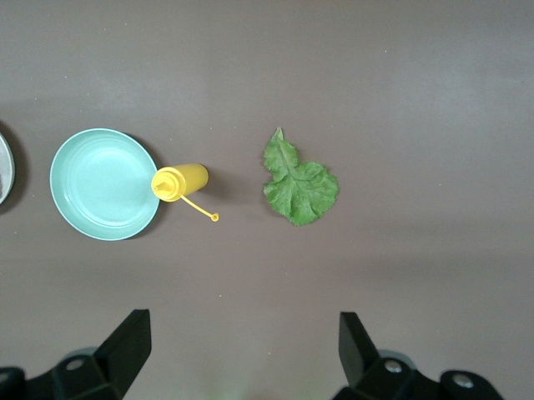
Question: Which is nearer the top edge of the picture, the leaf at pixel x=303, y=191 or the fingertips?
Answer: the leaf at pixel x=303, y=191

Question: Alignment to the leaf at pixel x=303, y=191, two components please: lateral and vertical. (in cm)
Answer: right 7.4 cm, up 3.1 cm

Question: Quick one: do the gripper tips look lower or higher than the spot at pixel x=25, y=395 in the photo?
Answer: higher

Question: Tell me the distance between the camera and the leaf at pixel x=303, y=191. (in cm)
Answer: 56.5 cm

